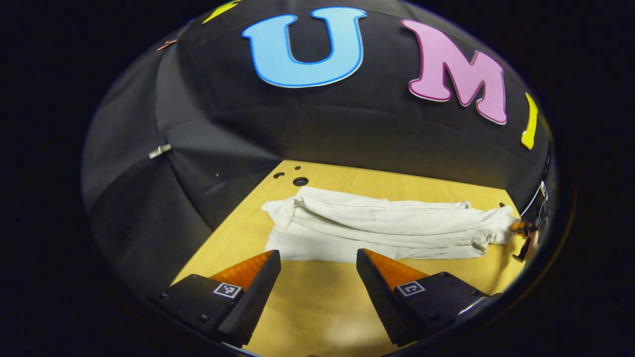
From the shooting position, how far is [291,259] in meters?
0.286

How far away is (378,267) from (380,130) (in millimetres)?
403

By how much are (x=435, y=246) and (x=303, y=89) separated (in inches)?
21.58

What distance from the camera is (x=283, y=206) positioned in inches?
16.25

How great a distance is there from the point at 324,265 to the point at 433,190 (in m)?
0.451

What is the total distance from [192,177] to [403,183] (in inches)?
33.59

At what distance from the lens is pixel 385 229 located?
0.331 m

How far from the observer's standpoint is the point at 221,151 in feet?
1.874

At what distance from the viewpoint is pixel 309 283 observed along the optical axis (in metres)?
0.237

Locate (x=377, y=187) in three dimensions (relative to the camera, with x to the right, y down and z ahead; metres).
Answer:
(0.192, 0.022, 0.488)

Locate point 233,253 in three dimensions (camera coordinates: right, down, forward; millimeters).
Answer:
(-192, 186, 290)

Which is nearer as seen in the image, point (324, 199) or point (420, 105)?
point (420, 105)

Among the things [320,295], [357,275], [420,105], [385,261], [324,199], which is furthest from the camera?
[324,199]

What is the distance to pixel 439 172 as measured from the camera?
0.447 meters

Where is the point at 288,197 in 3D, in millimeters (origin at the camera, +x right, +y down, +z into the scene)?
(-87, 56, 464)

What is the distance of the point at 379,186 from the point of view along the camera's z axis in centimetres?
49.2

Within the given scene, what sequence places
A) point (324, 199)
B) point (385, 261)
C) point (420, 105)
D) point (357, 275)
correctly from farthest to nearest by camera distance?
point (324, 199) → point (420, 105) → point (357, 275) → point (385, 261)

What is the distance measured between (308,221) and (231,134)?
489 millimetres

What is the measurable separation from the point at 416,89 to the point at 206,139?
739 millimetres

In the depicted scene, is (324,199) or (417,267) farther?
(324,199)

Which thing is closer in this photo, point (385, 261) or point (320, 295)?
point (385, 261)

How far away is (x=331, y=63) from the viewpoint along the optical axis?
0.270 meters

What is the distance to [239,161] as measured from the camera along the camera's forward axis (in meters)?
0.628
